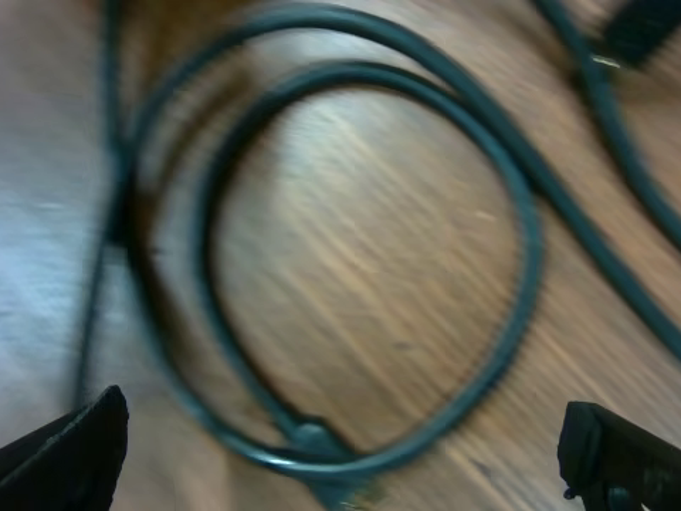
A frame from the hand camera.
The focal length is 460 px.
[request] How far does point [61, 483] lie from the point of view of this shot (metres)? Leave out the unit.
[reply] 0.076
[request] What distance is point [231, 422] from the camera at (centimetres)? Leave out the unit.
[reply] 13.0
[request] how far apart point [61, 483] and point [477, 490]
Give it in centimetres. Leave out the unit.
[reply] 9.5
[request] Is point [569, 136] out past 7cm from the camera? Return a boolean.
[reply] true
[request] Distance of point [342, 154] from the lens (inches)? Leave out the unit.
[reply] 4.9
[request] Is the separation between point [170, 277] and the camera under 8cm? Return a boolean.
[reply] false
